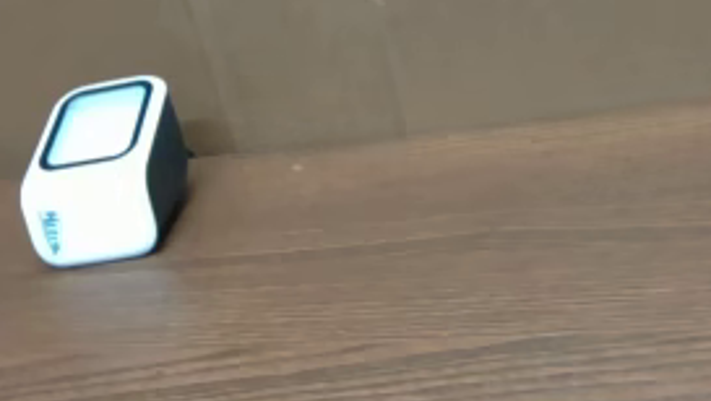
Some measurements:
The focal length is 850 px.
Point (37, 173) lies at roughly 576 millimeters from the camera.
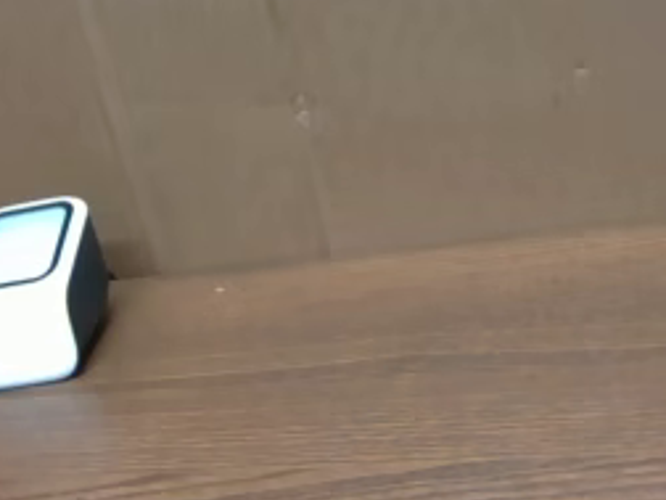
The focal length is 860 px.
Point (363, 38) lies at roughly 595 millimeters from the camera.
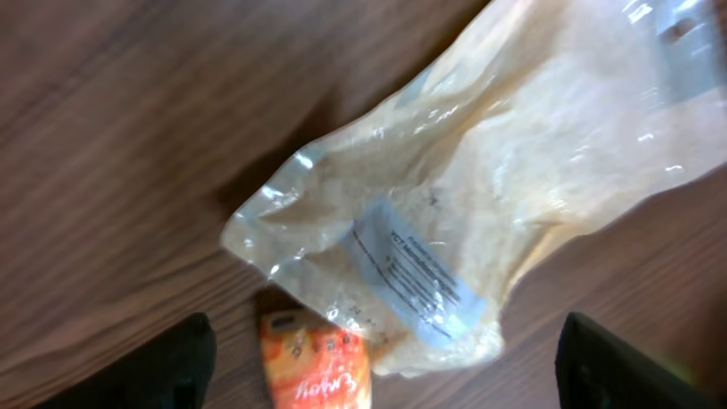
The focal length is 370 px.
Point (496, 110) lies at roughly 172 millimeters from the camera.
